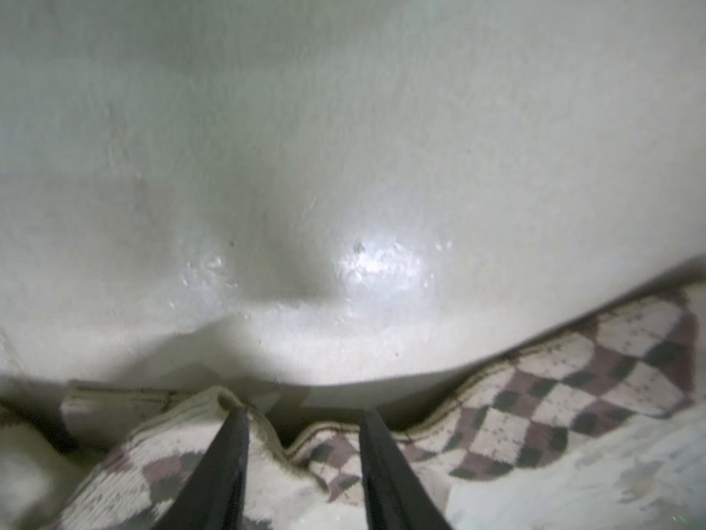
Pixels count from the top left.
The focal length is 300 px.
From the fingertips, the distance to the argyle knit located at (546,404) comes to 12 centimeters.
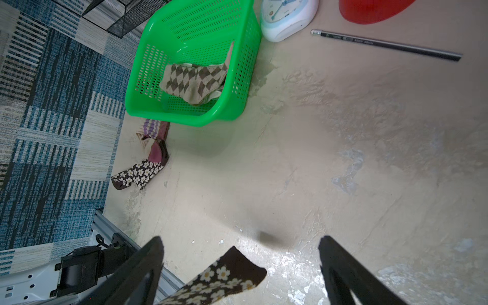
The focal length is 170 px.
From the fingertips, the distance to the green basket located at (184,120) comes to 25 centimeters.
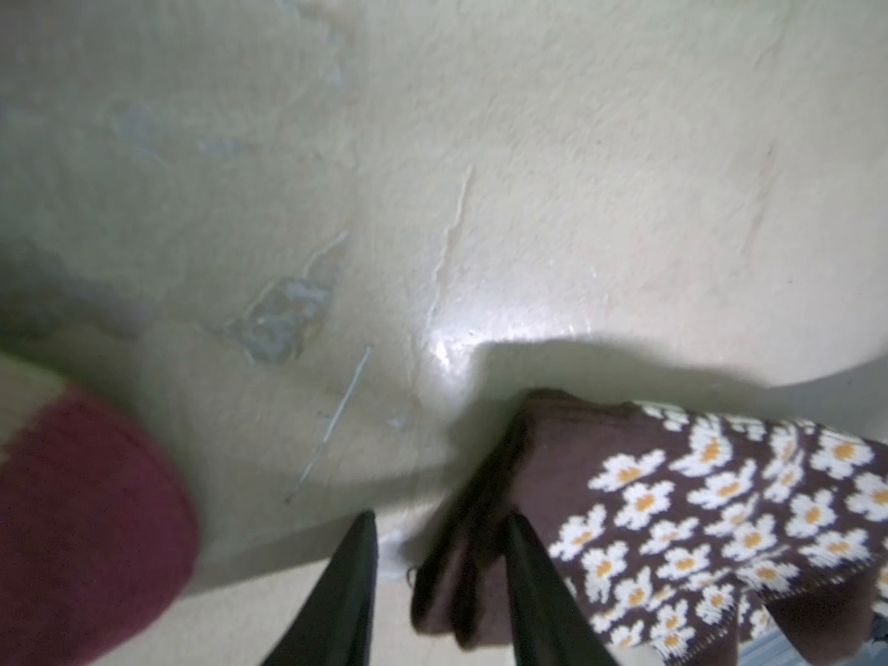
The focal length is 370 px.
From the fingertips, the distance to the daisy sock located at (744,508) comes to 10 centimeters.
